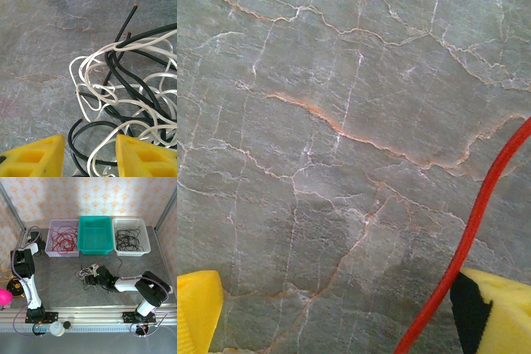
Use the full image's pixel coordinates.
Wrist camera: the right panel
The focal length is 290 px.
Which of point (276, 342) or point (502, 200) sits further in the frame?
point (502, 200)

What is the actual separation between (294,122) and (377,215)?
0.158ft

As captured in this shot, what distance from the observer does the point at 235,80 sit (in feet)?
0.364

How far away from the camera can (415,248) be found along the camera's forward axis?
0.110 m

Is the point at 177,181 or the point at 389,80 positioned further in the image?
the point at 389,80

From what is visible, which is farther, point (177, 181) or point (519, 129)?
point (519, 129)

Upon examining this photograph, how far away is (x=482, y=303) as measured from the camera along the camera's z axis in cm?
7.5

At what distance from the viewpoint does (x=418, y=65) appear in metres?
0.125

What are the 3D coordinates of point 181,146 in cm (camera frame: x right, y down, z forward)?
(-6.4, -1.1, 10.3)

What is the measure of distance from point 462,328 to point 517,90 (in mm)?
99

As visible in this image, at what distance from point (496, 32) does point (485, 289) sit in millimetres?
113

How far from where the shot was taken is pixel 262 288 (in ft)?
0.323

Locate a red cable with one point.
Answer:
(480, 214)

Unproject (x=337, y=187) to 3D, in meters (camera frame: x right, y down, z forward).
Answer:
(-0.006, 0.004, 0.109)

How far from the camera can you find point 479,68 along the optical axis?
0.423 ft

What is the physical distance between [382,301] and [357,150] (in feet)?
0.184

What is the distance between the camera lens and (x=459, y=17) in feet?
0.434

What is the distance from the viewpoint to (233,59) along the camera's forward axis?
0.369 feet
